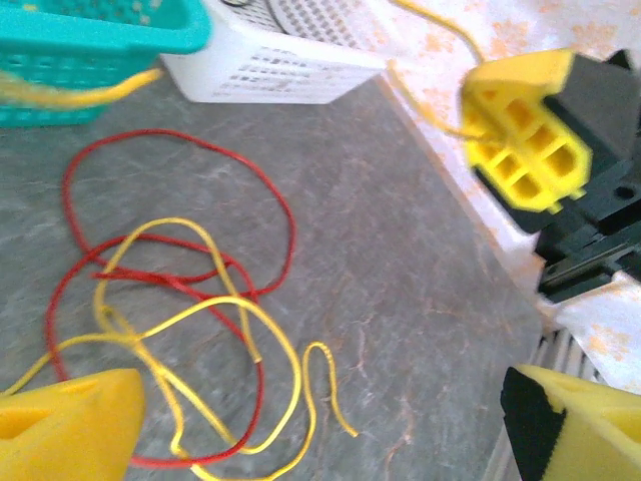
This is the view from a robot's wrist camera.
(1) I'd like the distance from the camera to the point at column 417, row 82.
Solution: 61.2 cm
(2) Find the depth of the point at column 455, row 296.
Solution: 44.2 cm
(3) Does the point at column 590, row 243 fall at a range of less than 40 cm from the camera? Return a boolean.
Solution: True
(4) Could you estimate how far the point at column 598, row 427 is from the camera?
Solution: 6.3 cm
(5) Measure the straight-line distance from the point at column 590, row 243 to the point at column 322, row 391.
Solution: 19.3 cm
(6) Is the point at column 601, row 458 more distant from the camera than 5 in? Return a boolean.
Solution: False
